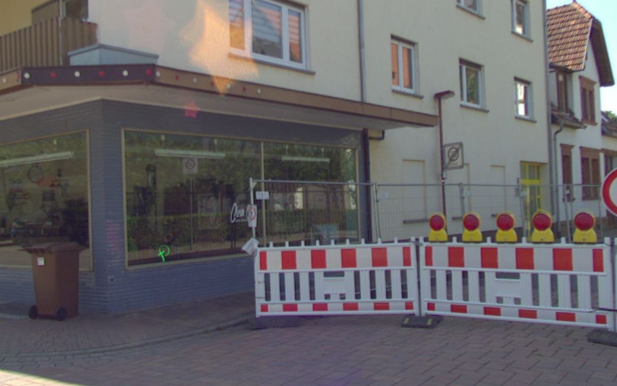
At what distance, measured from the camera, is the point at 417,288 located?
12214 millimetres

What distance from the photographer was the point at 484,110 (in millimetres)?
19933

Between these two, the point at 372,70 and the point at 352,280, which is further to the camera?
the point at 372,70

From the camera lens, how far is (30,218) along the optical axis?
15957mm

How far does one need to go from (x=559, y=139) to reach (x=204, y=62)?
1862 centimetres

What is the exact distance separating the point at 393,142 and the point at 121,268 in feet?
27.5

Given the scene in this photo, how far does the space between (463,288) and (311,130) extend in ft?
13.8

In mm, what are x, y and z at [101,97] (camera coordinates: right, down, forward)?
(-3044, -1360, 8867)

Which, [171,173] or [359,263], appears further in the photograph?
[171,173]

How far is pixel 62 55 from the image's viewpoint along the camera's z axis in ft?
28.0

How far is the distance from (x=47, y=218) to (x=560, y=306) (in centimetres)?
1280

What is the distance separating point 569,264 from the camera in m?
7.45

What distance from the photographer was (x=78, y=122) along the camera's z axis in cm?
914

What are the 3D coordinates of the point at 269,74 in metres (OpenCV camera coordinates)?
(-0.77, -2.23, 11.97)

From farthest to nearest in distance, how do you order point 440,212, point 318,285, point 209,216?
point 440,212
point 209,216
point 318,285

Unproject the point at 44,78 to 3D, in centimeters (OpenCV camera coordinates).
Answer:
(-336, -143, 760)

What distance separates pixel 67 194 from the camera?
55.4 feet

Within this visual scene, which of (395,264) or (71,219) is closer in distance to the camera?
(395,264)

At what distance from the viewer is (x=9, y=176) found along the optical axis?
51.0ft

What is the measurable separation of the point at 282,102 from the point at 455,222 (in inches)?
373

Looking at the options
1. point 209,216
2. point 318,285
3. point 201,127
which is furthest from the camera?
point 209,216

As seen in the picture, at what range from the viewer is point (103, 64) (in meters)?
7.72

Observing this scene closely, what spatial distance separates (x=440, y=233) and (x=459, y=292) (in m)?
5.92
